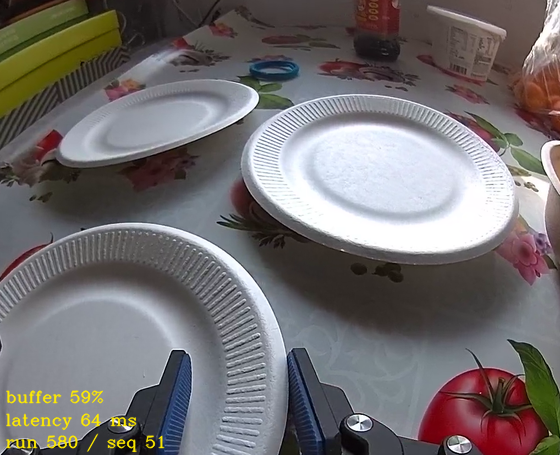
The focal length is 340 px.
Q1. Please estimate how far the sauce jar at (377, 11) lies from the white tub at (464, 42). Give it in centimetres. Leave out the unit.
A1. 12.0

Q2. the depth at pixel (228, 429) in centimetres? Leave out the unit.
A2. 10.1

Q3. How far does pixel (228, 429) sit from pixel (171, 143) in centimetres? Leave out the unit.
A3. 16.9

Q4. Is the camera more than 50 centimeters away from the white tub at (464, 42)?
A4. No

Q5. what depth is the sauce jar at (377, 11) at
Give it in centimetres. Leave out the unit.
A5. 36.4

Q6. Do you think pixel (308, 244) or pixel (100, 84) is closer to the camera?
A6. pixel (308, 244)

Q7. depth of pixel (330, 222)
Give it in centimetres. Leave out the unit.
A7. 16.5

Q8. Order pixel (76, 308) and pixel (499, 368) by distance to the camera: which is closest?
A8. pixel (499, 368)

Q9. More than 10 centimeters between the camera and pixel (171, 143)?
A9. Yes

